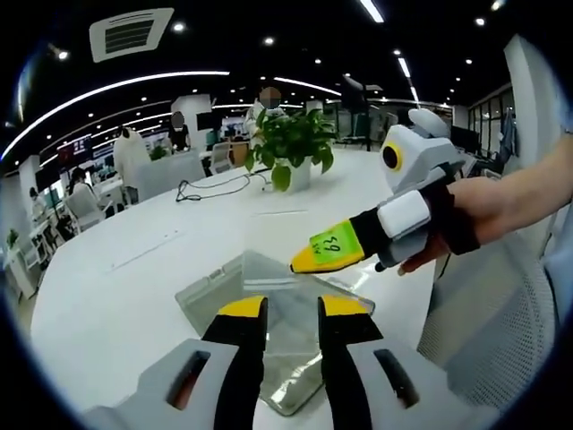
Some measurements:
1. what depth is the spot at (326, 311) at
9.0 cm
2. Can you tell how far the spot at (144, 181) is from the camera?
84.0 cm
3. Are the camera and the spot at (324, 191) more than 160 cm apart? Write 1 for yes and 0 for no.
0
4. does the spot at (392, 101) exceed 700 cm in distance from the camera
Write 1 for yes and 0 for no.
0
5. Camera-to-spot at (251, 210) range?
57.3 cm
